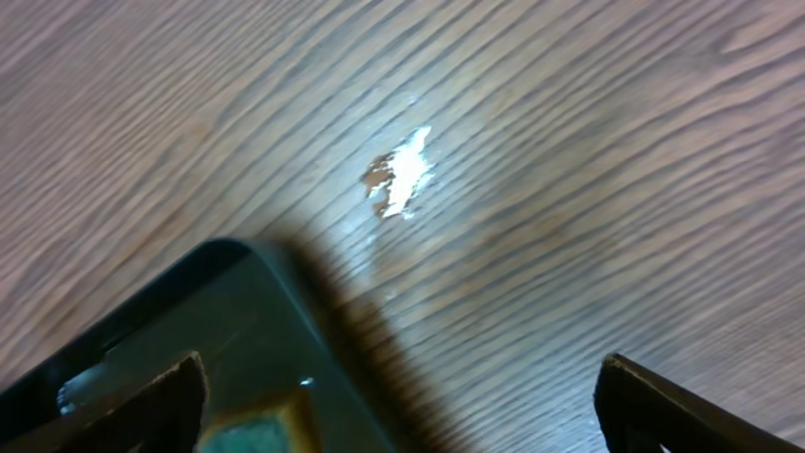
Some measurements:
Which way is the sponge at (272, 427), left or right of the gripper jaws?
Left.
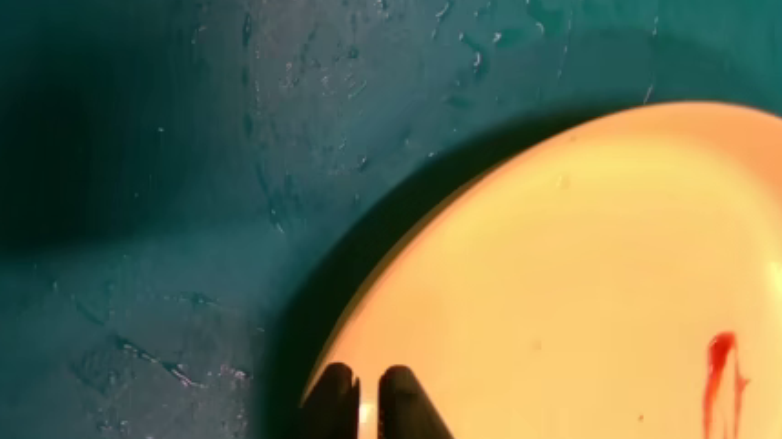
Which way is the plate at (640, 292), left or right of the gripper jaws?
Right.
